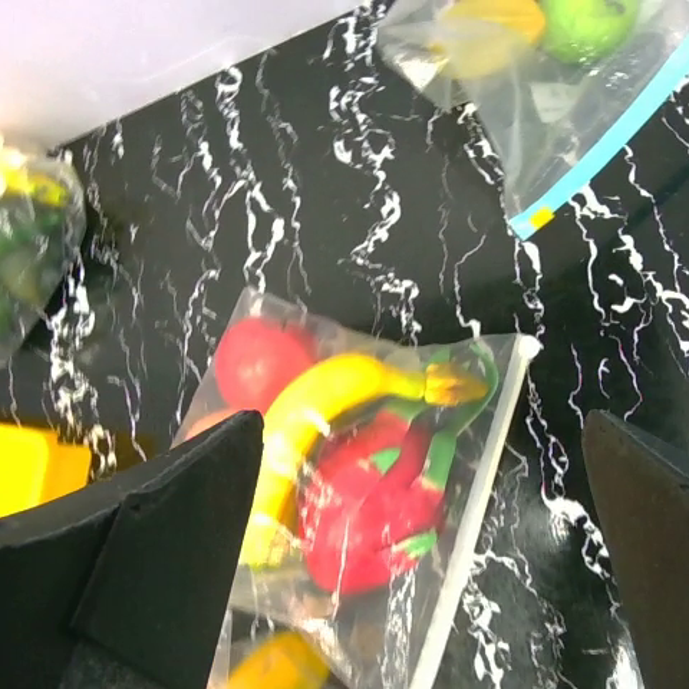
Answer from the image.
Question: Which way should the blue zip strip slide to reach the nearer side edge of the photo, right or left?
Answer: right

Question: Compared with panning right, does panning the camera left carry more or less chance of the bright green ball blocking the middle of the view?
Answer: less

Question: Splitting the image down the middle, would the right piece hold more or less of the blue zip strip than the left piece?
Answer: more

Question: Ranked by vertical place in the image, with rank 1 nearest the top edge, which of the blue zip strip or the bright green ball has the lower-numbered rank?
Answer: the bright green ball

